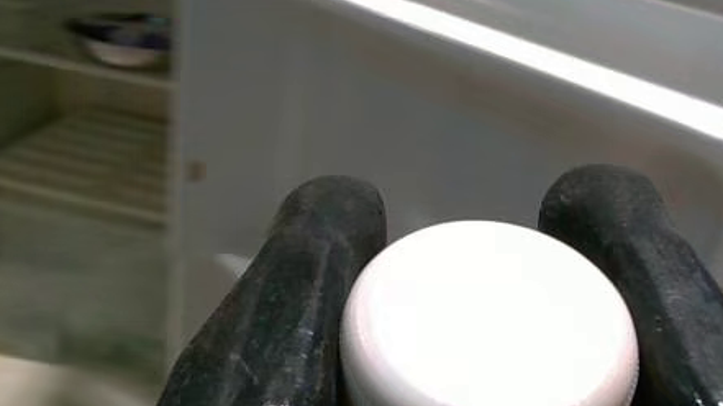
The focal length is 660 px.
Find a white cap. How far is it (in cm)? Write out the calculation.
Position in the image: (491, 354)
Opposite edges: (346, 385), (633, 385)
Span in pixels = 633 − 346 = 287 px
Actual span ≈ 2.7 cm
Depth = focal length × actual span ÷ span in pixels = 660 × 2.7 ÷ 287 = 6.2 cm
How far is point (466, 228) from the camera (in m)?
0.075
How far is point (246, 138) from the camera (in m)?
0.462
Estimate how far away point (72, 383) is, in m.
0.817
